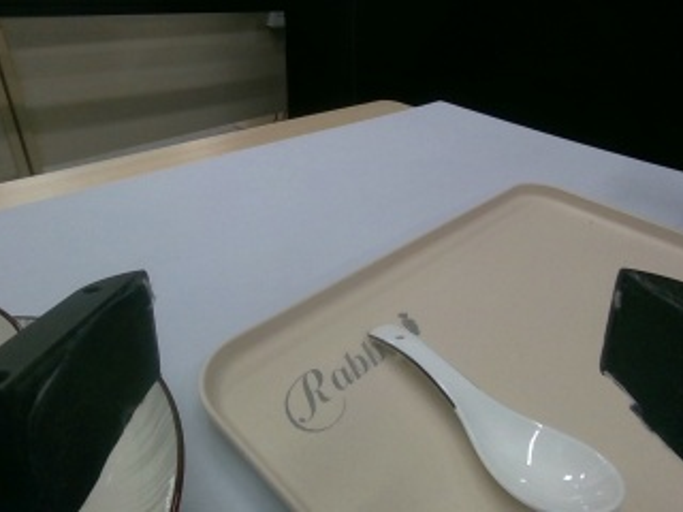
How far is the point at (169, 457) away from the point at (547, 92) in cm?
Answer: About 119.0 centimetres.
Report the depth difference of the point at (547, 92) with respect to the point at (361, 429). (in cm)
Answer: About 89.9 centimetres.
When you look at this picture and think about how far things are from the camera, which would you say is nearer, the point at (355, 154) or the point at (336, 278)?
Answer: The point at (336, 278).
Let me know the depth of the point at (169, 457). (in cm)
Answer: About 16.4 centimetres.
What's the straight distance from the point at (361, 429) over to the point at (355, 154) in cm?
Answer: About 34.0 centimetres.
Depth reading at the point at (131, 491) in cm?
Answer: About 16.2 centimetres.
